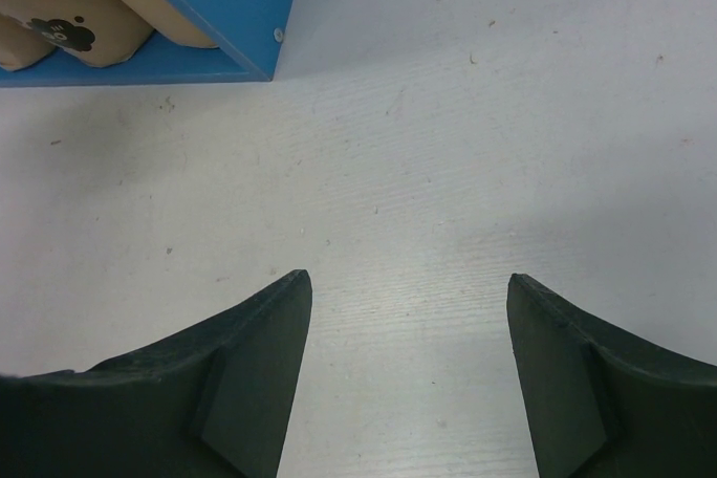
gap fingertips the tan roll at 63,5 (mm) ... 357
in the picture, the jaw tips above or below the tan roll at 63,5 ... below
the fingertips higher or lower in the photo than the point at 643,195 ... lower
